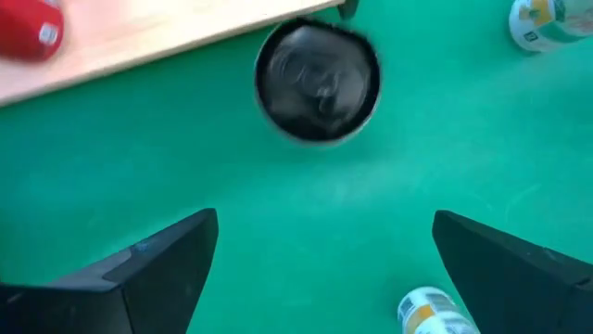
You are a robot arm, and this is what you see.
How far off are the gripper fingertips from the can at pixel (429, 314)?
19.7cm
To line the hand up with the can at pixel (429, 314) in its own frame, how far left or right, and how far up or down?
right by 9.8cm; down by 14.2cm
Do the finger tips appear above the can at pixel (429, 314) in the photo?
yes
